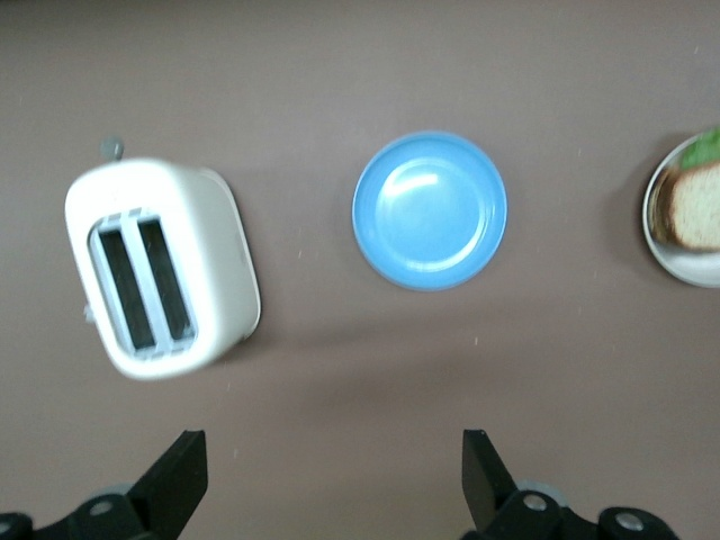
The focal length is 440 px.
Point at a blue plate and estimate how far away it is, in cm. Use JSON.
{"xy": [431, 201], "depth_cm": 57.0}
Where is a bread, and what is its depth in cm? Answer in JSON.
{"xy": [683, 218], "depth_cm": 54.4}
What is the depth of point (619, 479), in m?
0.62
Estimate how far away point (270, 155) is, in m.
0.57
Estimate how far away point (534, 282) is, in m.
0.59
